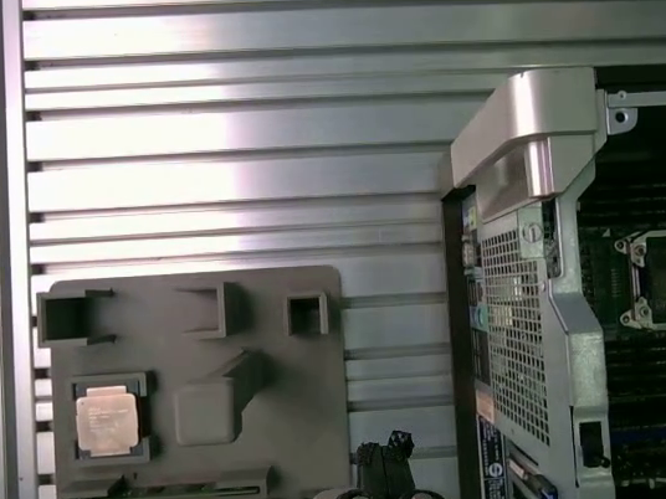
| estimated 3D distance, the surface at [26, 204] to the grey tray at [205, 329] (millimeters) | 172 |
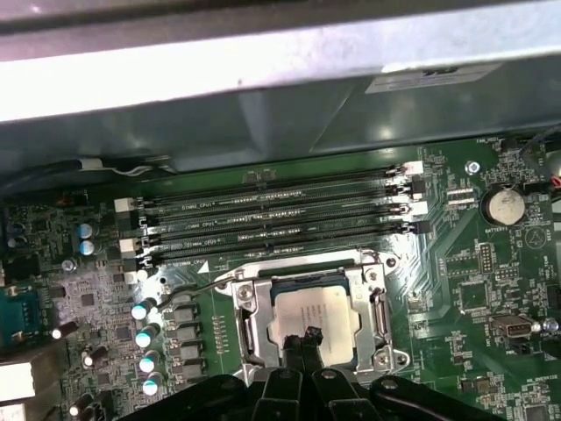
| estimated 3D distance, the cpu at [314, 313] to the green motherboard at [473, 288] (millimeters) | 94 |
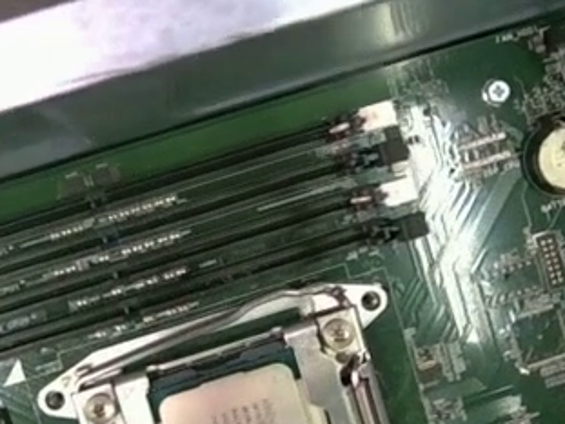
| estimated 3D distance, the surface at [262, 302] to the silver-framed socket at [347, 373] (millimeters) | 32 |
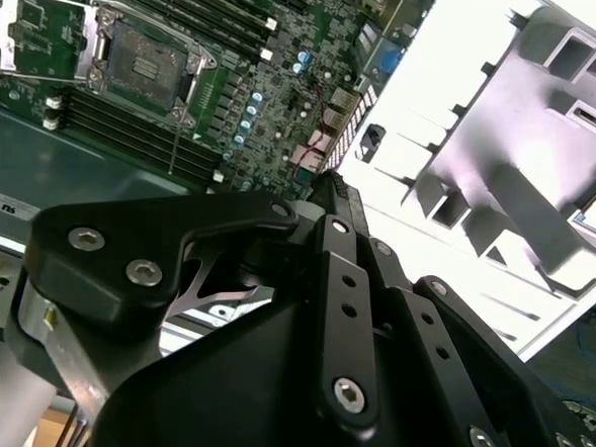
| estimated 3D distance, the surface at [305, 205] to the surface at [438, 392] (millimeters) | 78 |
